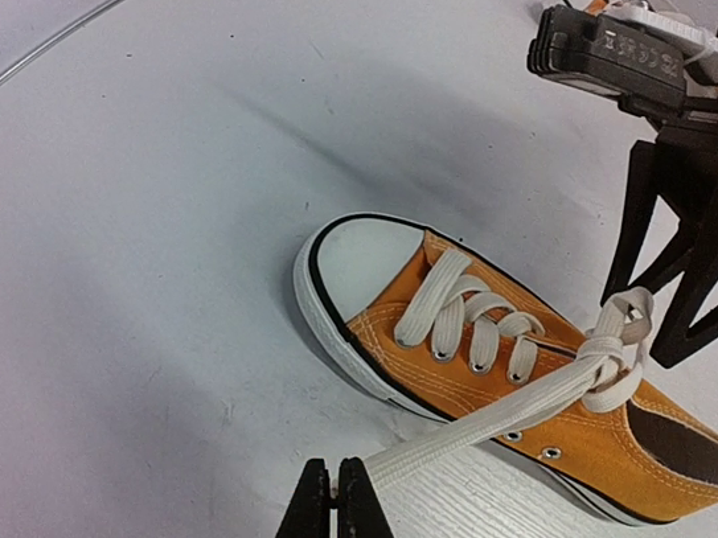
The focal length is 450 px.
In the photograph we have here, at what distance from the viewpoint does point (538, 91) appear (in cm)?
32.8

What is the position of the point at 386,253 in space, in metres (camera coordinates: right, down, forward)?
(0.013, -0.007, 0.205)

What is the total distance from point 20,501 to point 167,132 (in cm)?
25.5

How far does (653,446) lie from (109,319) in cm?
28.2

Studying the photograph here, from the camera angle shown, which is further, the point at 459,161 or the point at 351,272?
the point at 459,161

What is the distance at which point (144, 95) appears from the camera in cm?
30.1

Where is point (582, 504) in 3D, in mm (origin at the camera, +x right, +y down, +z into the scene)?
(119, 126, 199)

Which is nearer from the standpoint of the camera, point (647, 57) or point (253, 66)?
point (647, 57)

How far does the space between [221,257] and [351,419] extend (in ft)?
0.376

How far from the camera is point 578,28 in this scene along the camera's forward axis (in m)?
0.116

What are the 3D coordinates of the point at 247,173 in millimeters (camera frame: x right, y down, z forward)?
(-70, -60, 273)

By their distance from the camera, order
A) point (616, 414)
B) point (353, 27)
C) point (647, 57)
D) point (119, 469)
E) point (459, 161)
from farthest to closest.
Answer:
point (353, 27) > point (459, 161) > point (119, 469) > point (616, 414) > point (647, 57)

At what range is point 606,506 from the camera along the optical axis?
7.00 inches

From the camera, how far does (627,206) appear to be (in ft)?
0.583

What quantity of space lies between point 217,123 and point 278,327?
0.506 feet

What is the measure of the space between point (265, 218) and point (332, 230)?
0.067 metres

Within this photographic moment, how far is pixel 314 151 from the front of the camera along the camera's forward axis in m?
0.284

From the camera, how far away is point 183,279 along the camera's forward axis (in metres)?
0.239

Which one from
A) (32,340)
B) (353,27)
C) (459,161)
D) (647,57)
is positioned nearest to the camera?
(647,57)

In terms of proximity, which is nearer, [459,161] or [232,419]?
[232,419]

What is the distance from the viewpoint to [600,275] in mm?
258

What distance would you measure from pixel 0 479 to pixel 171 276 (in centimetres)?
16.1

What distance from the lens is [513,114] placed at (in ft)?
1.028
